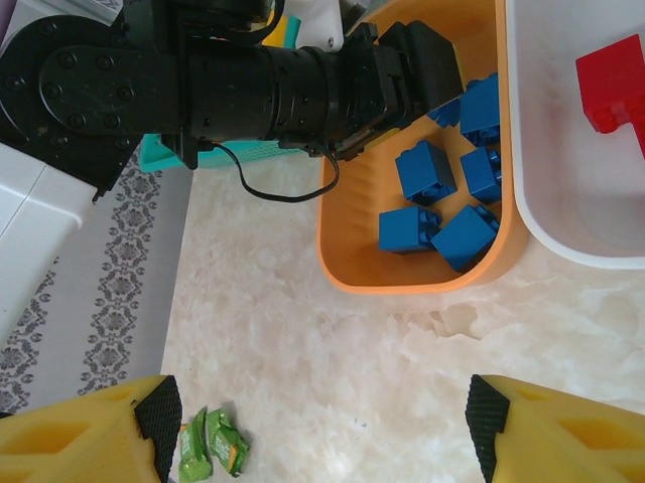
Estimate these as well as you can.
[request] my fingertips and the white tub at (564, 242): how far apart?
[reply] Around 181 millimetres
